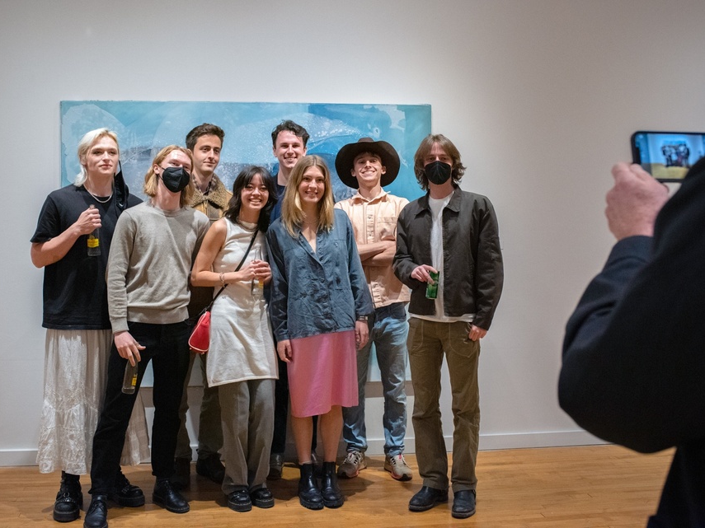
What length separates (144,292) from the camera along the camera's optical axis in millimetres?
3142

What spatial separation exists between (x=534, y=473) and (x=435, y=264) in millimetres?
1382

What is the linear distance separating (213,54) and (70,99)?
2.93 feet

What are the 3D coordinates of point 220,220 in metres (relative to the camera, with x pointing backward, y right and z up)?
(-3.34, -0.66, 0.22)

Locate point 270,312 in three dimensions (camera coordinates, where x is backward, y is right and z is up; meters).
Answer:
(-3.31, -0.40, -0.24)

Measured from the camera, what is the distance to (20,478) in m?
3.73

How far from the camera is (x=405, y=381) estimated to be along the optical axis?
4001 millimetres

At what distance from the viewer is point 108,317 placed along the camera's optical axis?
3.18m

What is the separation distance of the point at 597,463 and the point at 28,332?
343 centimetres

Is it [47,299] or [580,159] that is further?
[580,159]

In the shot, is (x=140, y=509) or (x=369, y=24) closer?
(x=140, y=509)

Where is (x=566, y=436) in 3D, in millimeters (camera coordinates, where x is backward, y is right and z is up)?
(-4280, 1368, -1104)

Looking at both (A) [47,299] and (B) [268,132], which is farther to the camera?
(B) [268,132]

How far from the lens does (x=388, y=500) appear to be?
10.8 feet

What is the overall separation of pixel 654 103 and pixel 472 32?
4.33ft

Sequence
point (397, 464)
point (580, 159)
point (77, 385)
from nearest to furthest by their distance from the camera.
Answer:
point (77, 385)
point (397, 464)
point (580, 159)

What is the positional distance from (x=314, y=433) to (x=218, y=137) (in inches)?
70.7

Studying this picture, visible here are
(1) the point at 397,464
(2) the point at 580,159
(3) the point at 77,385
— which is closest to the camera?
(3) the point at 77,385

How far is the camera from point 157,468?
3.27 m

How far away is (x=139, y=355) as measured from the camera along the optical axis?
10.1ft

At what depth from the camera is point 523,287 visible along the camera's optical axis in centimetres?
431

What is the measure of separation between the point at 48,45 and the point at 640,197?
410 centimetres

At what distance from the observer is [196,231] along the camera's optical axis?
337cm
